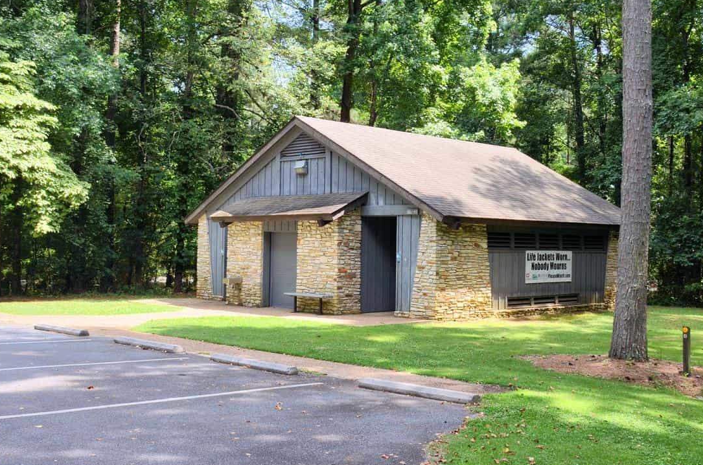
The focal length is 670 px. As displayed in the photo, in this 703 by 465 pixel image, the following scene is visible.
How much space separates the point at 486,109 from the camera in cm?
3105

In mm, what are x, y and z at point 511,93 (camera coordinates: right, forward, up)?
(7439, 31171, 6456)

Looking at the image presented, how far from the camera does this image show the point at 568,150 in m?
41.4

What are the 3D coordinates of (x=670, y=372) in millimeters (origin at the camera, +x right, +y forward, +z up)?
(4670, 9778, -2045)

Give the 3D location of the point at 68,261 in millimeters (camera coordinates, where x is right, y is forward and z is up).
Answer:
(-11313, 27155, -1179)

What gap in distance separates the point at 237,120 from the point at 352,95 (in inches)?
278

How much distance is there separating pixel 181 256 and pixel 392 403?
22.1 meters

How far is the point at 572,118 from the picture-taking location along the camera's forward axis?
3582 centimetres

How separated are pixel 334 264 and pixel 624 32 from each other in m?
9.98

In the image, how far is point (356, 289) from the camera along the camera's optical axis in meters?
18.7

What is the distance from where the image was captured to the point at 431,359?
10896mm

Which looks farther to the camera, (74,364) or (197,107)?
(197,107)

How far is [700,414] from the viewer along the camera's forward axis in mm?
7568

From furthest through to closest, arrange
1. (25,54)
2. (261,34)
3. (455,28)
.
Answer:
1. (455,28)
2. (261,34)
3. (25,54)

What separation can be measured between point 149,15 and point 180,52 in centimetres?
578

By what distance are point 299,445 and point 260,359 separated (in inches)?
191

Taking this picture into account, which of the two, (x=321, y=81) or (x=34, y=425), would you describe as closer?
(x=34, y=425)

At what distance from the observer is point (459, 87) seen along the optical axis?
3150 centimetres

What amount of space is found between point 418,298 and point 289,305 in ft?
16.1

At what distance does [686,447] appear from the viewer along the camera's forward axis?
6.14 metres

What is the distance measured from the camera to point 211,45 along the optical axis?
26777mm

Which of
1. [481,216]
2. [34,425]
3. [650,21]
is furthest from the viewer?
[481,216]
